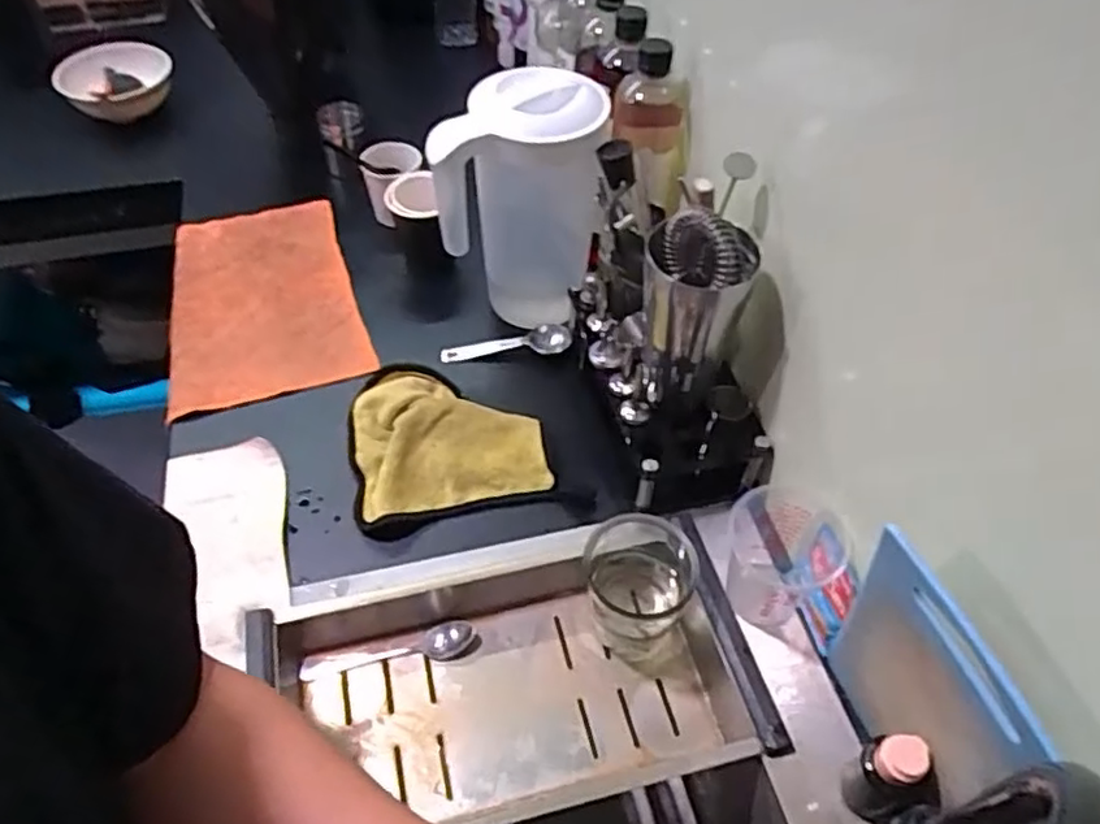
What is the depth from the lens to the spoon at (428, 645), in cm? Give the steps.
Edge pixels: (302, 681), (476, 628)
Actual size parallel to the image plane ≈ 15.3 cm
Size in the image = sqrt((476 - 302)^2 + (681 - 628)^2) = 182 px
Focal length ≈ 770 px
Distance = focal length * actual size / size in the image = 770 * 15.3 / 182 = 64.7 cm
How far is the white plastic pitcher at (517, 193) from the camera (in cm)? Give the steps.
Edge pixels: (525, 66), (524, 328)
Actual size parallel to the image plane ≈ 25.5 cm
Size in the image = sqrt((525 - 524)^2 + (328 - 66)^2) = 262 px
Distance = focal length * actual size / size in the image = 770 * 25.5 / 262 = 74.9 cm
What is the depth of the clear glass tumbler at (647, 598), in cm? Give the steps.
Edge pixels: (640, 513), (640, 663)
Actual size parallel to the image plane ≈ 12.5 cm
Size in the image = 663 - 513 = 150 px
Distance = focal length * actual size / size in the image = 770 * 12.5 / 150 = 64.2 cm
